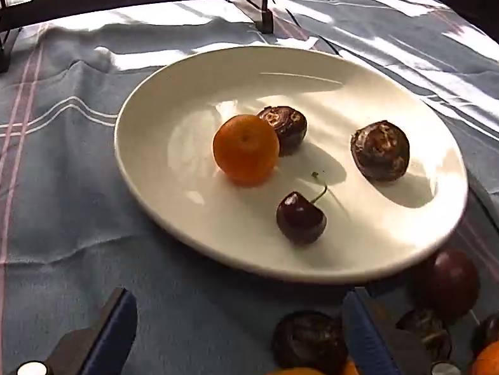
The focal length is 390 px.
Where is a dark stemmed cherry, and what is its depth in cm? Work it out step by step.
Position in the image: (300, 218)
Edge pixels: (301, 195), (301, 244)
Span in pixels = 244 - 195 = 49 px
Real span ≈ 2.9 cm
Distance from the camera = focal length · real span / span in pixels = 390 · 2.9 / 49 = 23.1 cm
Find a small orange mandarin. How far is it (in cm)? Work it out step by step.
Position in the image: (246, 149)
Edge pixels: (222, 124), (271, 174)
Span in pixels = √((271 - 222)² + (174 - 124)²) = 70 px
Real span ≈ 4.5 cm
Distance from the camera = focal length · real span / span in pixels = 390 · 4.5 / 70 = 25.1 cm
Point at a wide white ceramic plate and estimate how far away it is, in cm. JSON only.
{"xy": [173, 188], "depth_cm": 24.9}
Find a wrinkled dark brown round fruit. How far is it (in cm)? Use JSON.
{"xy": [380, 151], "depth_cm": 27.2}
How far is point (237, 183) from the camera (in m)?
0.26
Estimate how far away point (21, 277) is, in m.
0.21
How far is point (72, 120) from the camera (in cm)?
28.7
